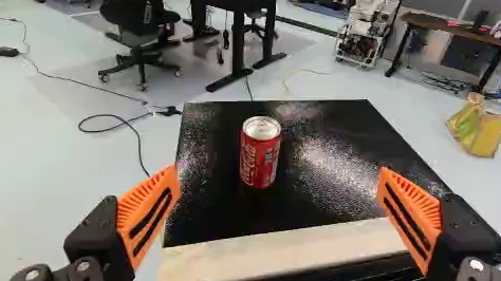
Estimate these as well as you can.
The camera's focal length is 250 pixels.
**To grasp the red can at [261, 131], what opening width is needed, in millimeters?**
Roughly 56 millimeters.

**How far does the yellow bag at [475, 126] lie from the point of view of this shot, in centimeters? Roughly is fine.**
Approximately 191 centimeters.

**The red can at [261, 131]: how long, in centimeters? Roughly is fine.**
It's about 12 centimeters long.

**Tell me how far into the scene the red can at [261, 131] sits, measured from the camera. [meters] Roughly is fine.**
Around 0.36 meters.

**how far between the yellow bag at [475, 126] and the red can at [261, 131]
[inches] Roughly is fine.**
Looks like 86 inches.

